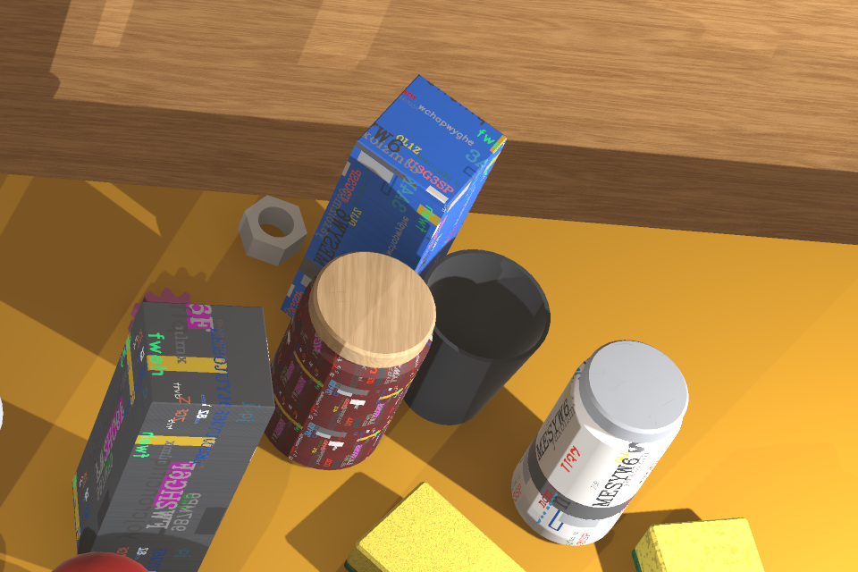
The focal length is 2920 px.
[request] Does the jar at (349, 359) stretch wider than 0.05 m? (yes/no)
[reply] yes
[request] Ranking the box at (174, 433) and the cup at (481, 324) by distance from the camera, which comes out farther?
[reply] cup
